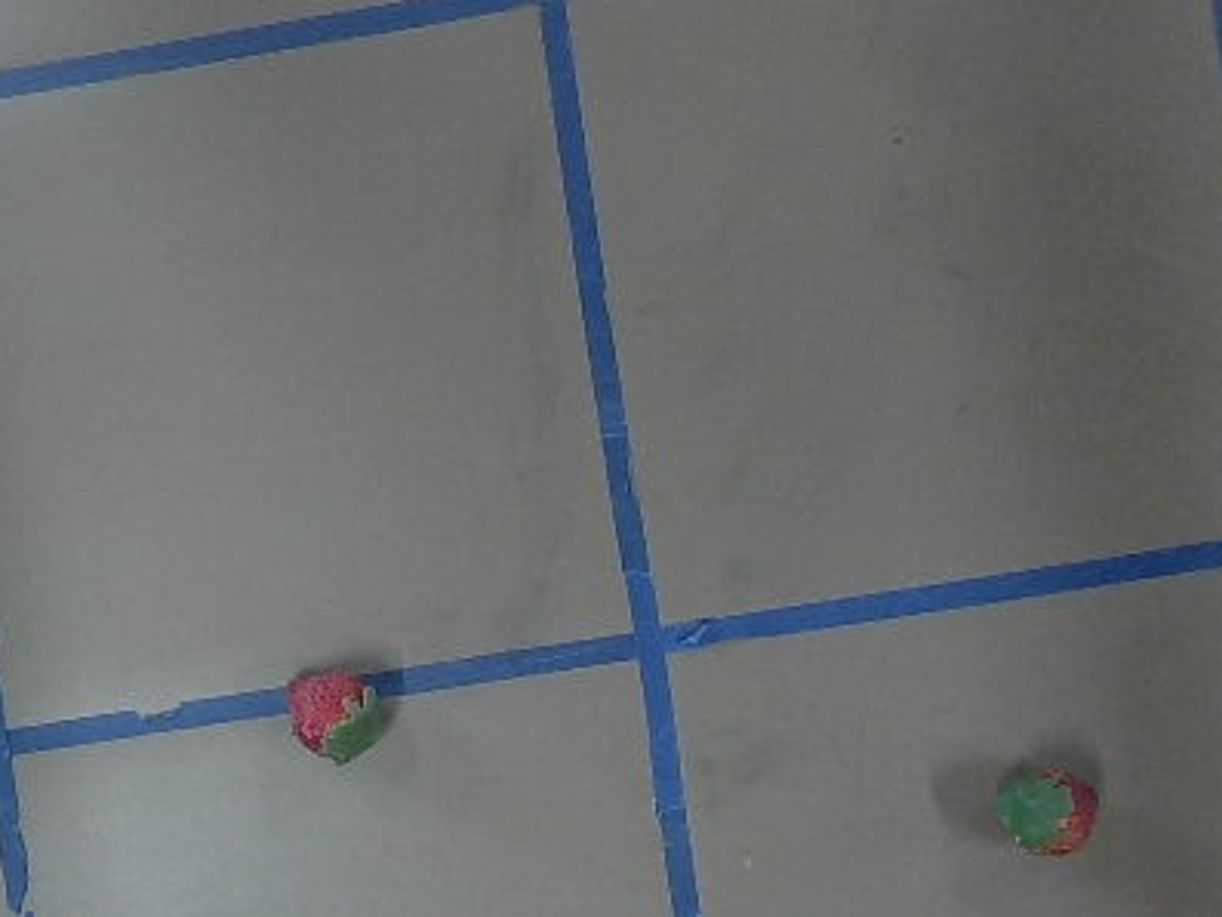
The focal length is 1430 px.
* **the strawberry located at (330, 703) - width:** 3 centimetres
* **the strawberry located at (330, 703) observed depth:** 50 centimetres
